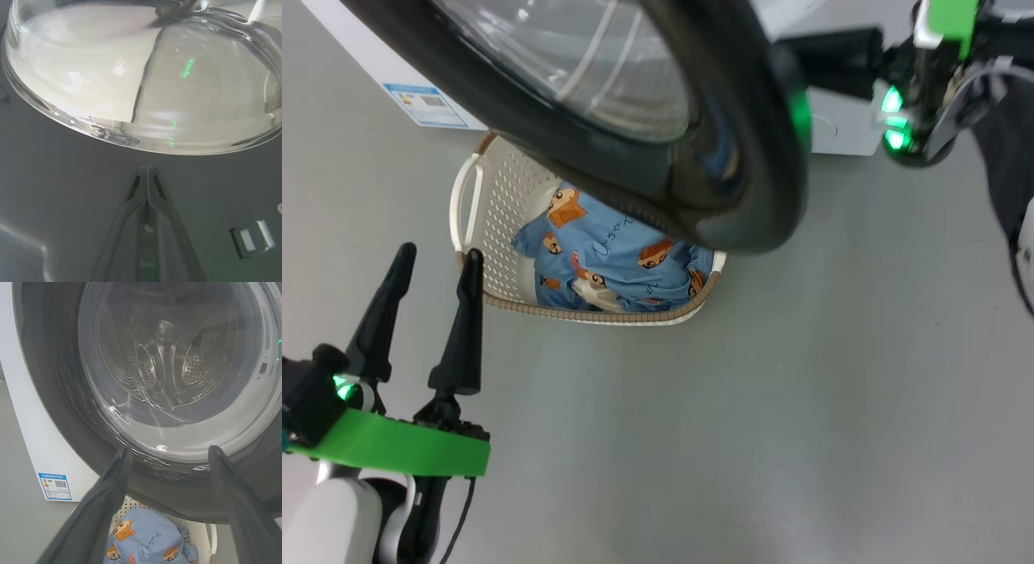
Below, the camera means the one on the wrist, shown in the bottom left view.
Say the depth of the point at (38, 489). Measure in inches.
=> 25.1
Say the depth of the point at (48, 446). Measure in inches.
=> 18.6
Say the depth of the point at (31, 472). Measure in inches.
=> 27.2
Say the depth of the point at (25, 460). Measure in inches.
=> 29.0
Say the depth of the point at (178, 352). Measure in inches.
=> 15.2
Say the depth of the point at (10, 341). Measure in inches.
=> 13.6
